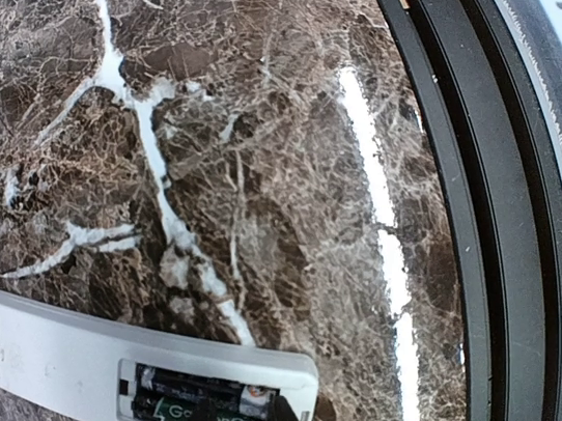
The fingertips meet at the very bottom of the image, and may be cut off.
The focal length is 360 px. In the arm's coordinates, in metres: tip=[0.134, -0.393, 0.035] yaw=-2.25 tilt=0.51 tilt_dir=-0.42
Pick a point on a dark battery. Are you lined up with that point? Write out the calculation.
Dark battery: at (248, 400)
Where the gripper would land: (245, 402)
Offset right in the picture: about 0.001 m
Offset up in the picture: about 0.001 m
Picture right, in the arm's axes = (cos(yaw), sin(yaw)) = (cos(-2.25), sin(-2.25)) = (-0.628, -0.778)
Picture up, in the arm's axes = (-sin(yaw), cos(yaw)) = (0.778, -0.628)
Move = offset right * picture right + offset up * picture up = 0.001 * (-0.628, -0.778) + 0.001 * (0.778, -0.628) = (0.000, -0.001) m
Goal = tip + move = (0.134, -0.393) + (0.000, -0.001) = (0.134, -0.394) m
Length of the move = sqrt(0.000^2 + (-0.001)^2) = 0.001 m
Lined up (within 0.02 m)? 0.001 < 0.02, so yes
